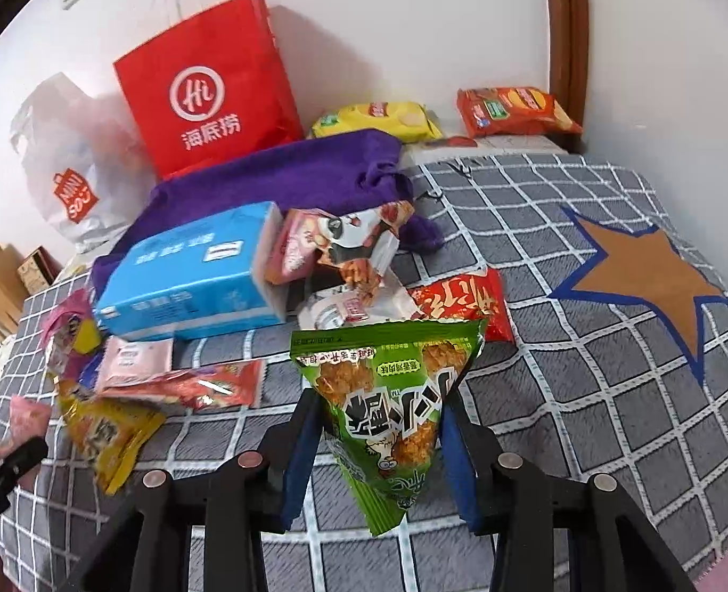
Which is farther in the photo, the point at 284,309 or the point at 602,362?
the point at 284,309

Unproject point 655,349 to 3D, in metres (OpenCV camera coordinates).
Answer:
(0.180, 0.030, 0.142)

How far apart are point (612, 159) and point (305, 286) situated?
517mm

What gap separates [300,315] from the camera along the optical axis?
0.732 feet

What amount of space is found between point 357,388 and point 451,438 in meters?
0.032

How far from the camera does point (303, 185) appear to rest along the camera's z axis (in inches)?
14.45

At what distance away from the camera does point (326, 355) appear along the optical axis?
100 mm

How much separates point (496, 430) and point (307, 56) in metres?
0.546

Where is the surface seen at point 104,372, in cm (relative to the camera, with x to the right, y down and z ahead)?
(-21.1, 5.7, 19.8)

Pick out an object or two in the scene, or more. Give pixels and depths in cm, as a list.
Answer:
- red packet (459,298): 18.0 cm
- yellow chip bag (374,120): 41.9 cm
- red chip bag (513,109): 40.8 cm
- green triangular snack packet (387,405): 9.6 cm

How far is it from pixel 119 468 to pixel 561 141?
695mm

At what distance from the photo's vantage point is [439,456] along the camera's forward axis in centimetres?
13.9

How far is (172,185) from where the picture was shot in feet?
1.371

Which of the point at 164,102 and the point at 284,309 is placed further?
the point at 164,102

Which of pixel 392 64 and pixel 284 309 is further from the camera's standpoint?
pixel 392 64

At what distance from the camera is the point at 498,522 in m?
0.056

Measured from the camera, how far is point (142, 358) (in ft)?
0.659

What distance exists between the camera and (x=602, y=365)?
0.147 meters
